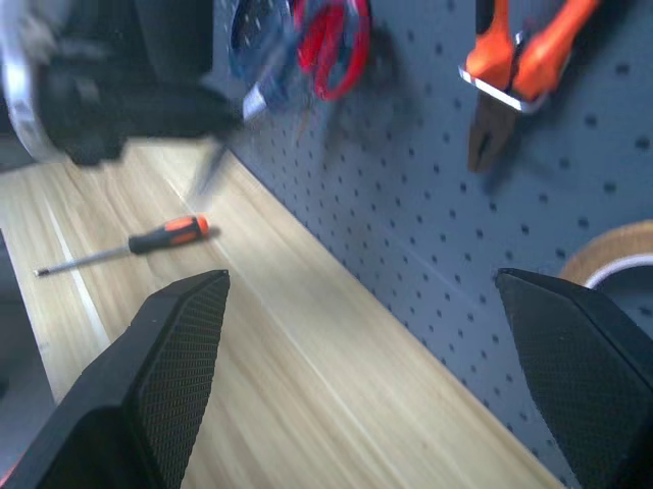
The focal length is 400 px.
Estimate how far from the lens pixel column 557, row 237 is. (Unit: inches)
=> 8.8 in.
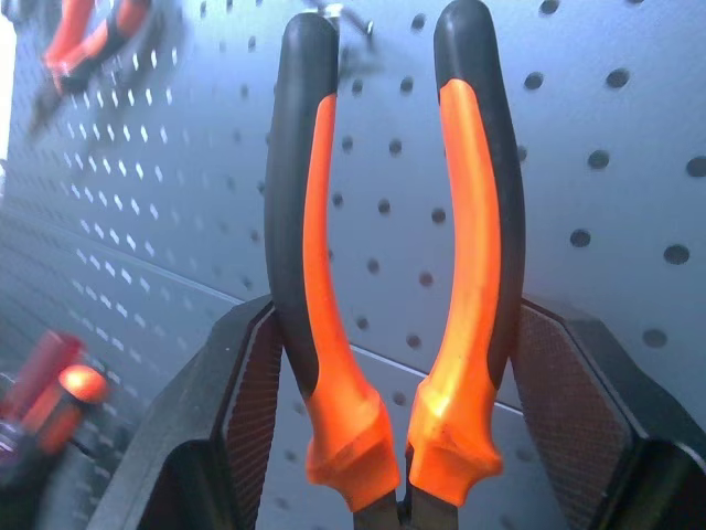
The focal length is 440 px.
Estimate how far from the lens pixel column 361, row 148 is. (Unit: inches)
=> 6.9 in.
